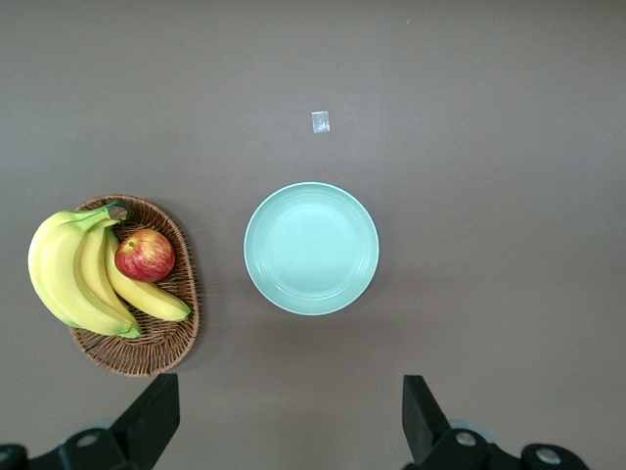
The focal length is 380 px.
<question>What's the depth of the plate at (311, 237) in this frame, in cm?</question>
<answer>57.2 cm, roughly.</answer>
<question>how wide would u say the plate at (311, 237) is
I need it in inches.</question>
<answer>7.7 in or so.</answer>
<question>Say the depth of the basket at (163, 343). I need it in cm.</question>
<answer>Looks like 59.3 cm.</answer>
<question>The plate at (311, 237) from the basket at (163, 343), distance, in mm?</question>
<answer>roughly 286 mm</answer>
